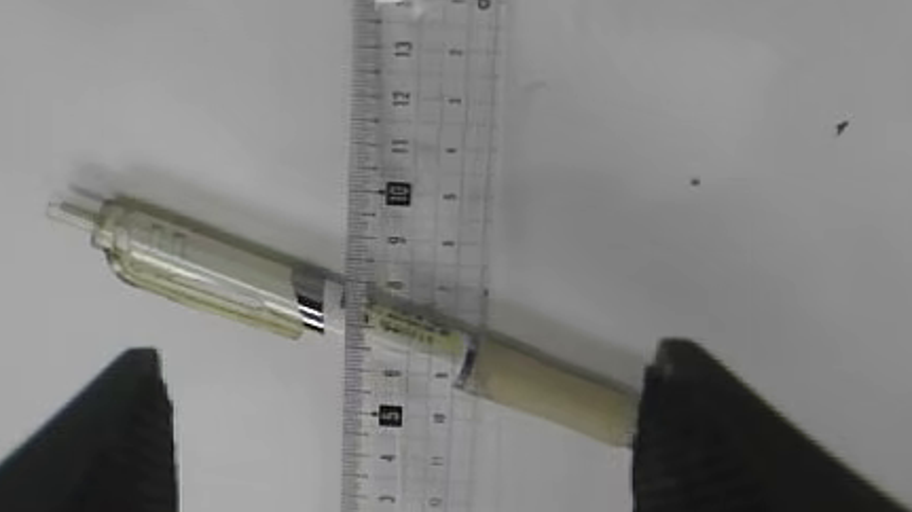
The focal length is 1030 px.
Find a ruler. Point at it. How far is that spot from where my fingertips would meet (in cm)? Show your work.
Where the fingertips would meet: at (398, 374), depth ≈ 12.1 cm
Ruler: at (430, 7), depth ≈ 20.5 cm
Forward = object depth − fingertip depth = 20.5 − 12.1 = 8.4 cm
Right of the fingertips ≈ 0.6 cm
Down from the fingertips ≈ -5.5 cm
Total distance = √(forward² + right² + down²) = √(8.4² + 0.6² + (-5.5)²) = 10.1 cm
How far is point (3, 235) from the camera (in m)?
0.236
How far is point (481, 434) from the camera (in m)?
0.243
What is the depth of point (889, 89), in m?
0.202
